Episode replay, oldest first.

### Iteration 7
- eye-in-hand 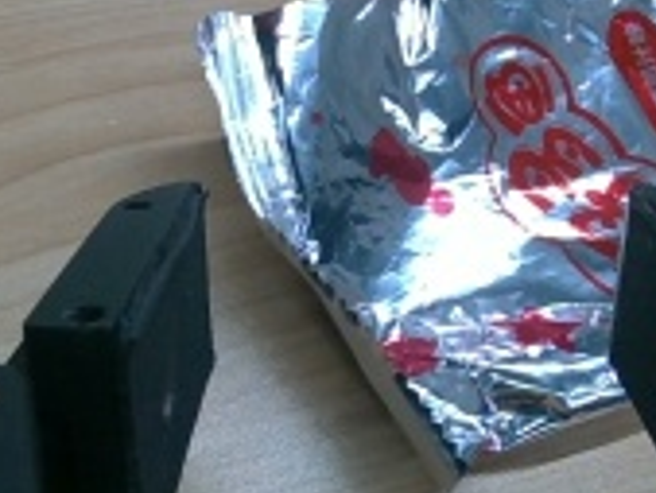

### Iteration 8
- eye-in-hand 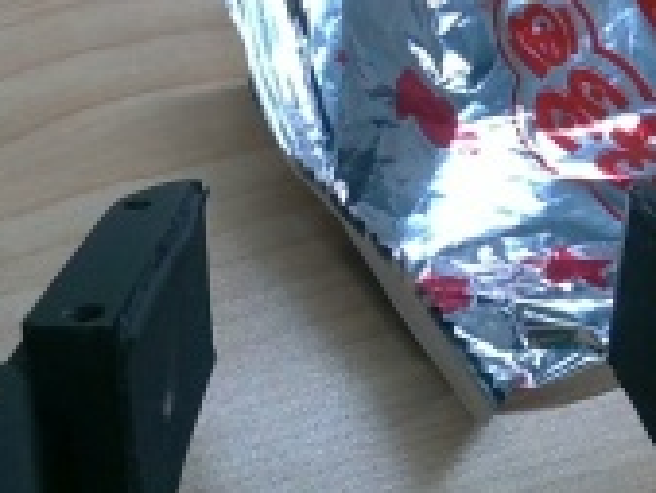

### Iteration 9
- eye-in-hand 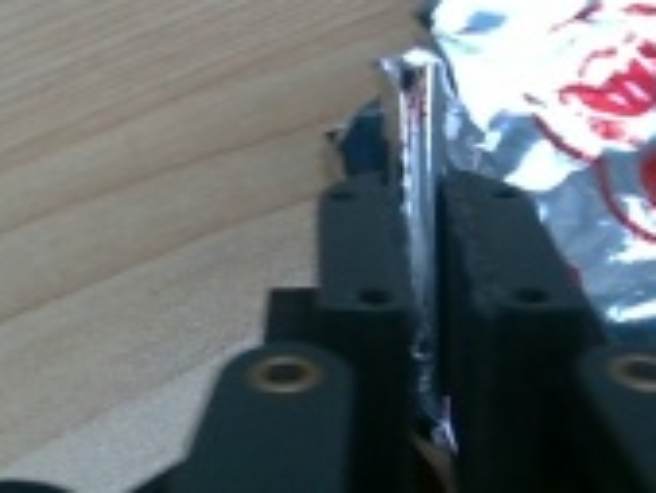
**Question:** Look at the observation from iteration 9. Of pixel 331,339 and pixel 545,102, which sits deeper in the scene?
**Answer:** Pixel 545,102

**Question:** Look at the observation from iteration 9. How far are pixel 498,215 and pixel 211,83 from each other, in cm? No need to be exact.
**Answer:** Around 6 cm

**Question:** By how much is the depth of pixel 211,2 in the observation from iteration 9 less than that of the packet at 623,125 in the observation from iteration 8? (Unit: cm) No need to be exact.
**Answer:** 2 cm

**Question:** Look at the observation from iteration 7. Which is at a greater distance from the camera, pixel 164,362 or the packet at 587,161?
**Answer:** The packet at 587,161

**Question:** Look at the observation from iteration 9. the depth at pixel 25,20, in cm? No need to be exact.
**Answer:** Around 15 cm

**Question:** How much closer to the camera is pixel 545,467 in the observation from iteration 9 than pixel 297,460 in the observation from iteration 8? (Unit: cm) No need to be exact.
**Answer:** 5 cm

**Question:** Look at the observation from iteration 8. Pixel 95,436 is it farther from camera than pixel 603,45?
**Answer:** No

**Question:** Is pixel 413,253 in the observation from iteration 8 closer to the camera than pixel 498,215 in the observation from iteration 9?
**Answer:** No

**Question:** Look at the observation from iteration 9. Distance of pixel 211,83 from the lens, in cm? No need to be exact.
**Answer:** Around 14 cm

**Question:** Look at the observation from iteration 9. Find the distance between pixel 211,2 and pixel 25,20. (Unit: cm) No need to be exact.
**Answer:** Around 3 cm

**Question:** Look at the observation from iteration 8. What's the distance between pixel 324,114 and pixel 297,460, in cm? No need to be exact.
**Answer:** Around 6 cm

